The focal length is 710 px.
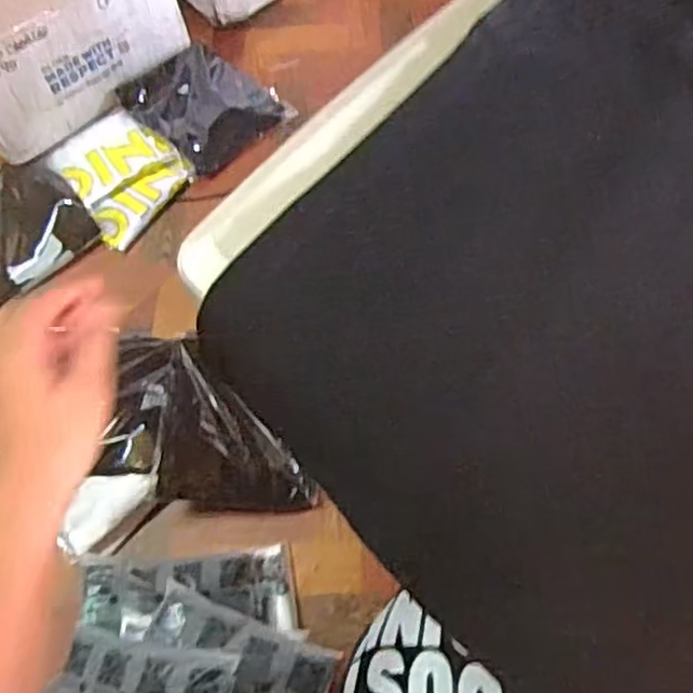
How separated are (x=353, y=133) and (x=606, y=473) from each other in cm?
29.6

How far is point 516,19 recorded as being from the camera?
52.9 centimetres

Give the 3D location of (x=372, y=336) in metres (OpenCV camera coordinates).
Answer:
(0.019, -0.010, 0.518)

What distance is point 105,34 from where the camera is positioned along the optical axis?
3.951 feet

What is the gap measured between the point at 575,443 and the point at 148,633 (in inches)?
25.29

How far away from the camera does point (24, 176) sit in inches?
50.74

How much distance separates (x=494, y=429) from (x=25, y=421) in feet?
1.02

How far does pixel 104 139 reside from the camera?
4.237 ft

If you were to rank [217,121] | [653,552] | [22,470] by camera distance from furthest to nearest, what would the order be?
[217,121] > [653,552] > [22,470]

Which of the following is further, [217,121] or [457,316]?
[217,121]

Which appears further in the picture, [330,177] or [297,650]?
[297,650]

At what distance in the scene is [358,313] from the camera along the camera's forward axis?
51.4 cm

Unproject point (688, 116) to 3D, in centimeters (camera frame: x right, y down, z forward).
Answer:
(24.0, -16.4, 48.3)

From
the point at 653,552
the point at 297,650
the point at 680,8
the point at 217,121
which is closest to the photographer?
the point at 653,552

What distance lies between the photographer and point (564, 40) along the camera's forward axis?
52.0cm

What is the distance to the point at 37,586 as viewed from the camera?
0.37m

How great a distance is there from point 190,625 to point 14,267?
696 mm

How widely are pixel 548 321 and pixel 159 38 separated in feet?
3.57

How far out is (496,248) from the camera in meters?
0.51

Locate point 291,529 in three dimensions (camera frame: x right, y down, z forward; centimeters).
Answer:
(-7.9, 26.1, 106.2)

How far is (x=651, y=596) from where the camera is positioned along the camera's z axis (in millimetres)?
473

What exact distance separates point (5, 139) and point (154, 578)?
791 mm

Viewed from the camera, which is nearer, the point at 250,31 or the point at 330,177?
the point at 330,177
